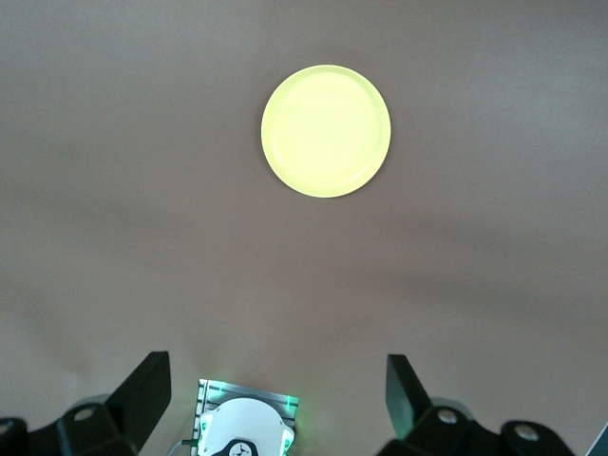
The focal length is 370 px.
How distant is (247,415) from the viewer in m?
0.670

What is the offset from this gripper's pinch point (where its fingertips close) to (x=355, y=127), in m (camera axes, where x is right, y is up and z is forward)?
(0.083, 0.208, 0.372)

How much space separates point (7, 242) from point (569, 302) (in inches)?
37.64

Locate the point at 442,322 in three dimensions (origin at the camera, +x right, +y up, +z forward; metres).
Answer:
(0.234, -0.161, 0.632)

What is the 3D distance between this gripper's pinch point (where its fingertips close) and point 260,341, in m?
0.523

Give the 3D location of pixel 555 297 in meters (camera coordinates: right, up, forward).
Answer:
(0.414, -0.114, 0.607)

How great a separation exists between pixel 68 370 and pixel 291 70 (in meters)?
0.685

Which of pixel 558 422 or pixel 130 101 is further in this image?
pixel 558 422

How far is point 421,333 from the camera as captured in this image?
641 millimetres

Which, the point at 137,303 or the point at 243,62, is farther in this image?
the point at 137,303

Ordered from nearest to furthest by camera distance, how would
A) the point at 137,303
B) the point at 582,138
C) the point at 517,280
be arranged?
the point at 582,138 → the point at 517,280 → the point at 137,303

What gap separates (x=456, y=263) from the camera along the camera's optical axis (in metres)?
0.597

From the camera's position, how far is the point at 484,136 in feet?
1.744

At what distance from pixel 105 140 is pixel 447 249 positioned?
56.2 centimetres

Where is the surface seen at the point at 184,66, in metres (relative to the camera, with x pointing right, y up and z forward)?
(-0.173, 0.233, 0.520)

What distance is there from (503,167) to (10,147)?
2.487 feet

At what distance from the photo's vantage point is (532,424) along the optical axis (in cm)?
9.8

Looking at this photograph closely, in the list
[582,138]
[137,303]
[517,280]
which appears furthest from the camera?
[137,303]

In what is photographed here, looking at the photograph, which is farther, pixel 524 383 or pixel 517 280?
pixel 524 383

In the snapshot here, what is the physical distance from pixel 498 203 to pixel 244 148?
0.397 meters

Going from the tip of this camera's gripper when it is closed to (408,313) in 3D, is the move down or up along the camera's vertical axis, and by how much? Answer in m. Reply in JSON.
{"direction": "down", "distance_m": 0.085}

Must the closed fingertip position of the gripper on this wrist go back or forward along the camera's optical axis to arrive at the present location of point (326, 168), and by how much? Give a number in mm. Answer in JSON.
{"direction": "forward", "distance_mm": 392}

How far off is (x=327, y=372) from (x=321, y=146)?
0.409 metres

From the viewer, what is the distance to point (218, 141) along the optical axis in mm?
552

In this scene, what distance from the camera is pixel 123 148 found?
56.3cm

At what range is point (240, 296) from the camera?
63.5 cm

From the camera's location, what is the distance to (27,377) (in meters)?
0.710
